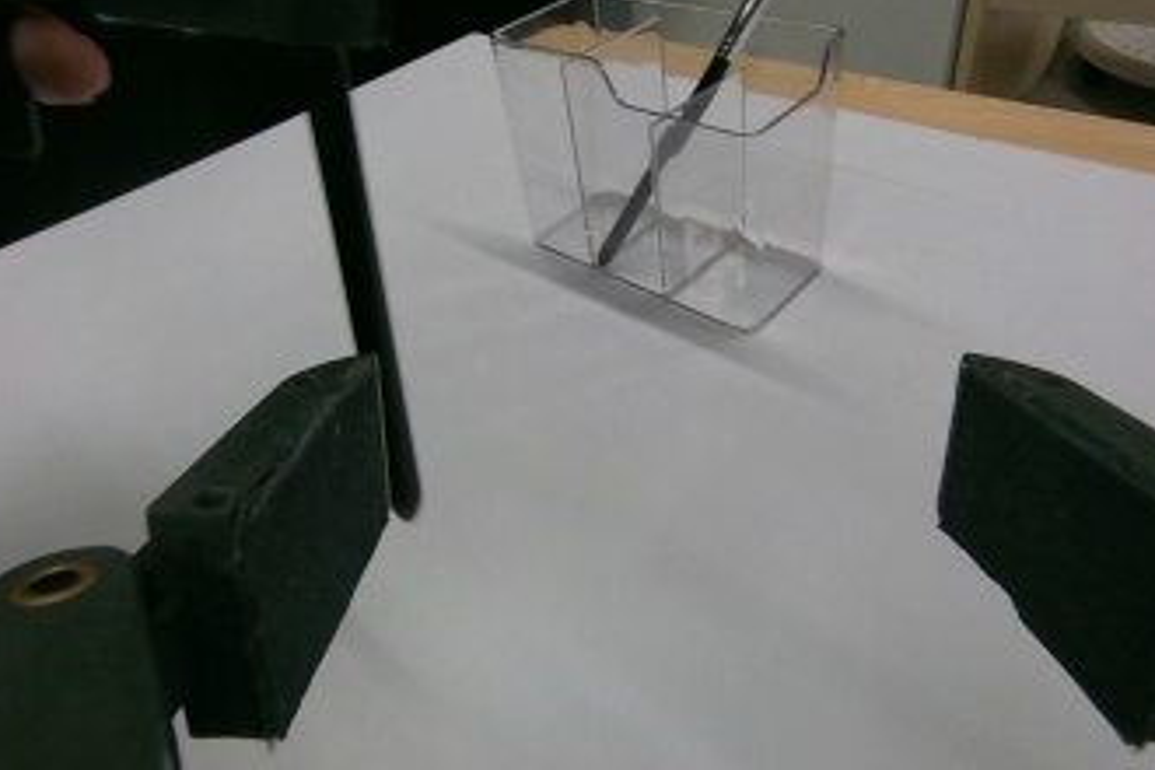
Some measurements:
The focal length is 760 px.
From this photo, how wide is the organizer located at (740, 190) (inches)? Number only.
5.2
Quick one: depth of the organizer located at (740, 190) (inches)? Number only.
10.2
